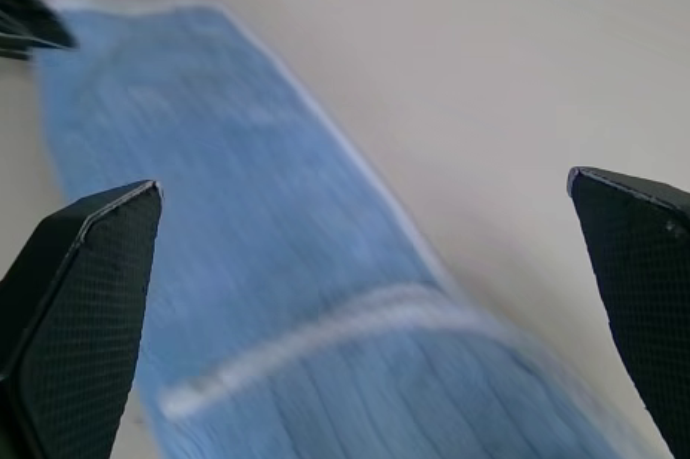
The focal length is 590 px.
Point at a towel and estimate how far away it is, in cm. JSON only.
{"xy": [323, 378], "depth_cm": 17.9}
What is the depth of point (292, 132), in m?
0.24
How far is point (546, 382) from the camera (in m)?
0.18
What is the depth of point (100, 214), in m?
0.08
